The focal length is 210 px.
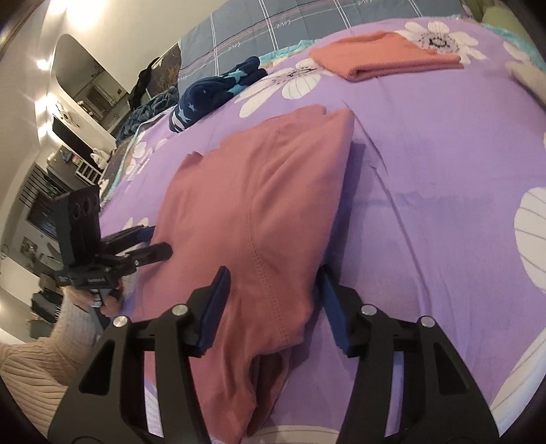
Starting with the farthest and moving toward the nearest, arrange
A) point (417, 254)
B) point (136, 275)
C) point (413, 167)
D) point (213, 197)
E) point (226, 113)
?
point (226, 113), point (136, 275), point (213, 197), point (413, 167), point (417, 254)

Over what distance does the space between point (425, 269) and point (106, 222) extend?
0.83 metres

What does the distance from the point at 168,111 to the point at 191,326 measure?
98.4 centimetres

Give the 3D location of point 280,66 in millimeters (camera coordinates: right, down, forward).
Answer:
(17, -355, 410)

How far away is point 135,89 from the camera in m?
1.14

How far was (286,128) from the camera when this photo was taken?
0.18 metres

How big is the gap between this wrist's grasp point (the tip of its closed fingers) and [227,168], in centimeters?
12.2

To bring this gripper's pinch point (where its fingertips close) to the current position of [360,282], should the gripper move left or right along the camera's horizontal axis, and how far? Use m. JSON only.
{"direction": "right", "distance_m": 0.042}

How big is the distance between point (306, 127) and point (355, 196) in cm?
8.3

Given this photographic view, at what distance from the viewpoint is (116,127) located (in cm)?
239.4

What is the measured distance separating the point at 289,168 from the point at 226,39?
104.4 centimetres

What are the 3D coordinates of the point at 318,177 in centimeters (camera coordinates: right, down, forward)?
(2.6, -2.2, 11.9)

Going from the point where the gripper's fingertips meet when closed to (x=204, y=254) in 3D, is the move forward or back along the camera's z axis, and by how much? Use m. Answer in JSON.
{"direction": "forward", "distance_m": 0.025}

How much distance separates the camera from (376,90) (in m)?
0.17

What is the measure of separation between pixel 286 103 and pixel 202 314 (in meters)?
0.24

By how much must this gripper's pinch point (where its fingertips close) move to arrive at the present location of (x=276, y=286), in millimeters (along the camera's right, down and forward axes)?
(1, 2, -19)

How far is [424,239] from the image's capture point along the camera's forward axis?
8.2 cm

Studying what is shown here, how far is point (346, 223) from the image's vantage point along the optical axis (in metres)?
0.11

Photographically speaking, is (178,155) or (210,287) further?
(178,155)

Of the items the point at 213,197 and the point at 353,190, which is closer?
the point at 353,190

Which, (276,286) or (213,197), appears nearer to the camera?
(276,286)

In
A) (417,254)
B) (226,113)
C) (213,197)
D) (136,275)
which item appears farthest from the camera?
(226,113)

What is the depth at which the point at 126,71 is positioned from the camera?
3.988 feet

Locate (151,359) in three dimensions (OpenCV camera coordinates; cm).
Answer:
(-11.3, 13.3, 13.5)

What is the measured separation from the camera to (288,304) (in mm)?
104

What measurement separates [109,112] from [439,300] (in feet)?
14.83

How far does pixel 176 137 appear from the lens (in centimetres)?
46.9
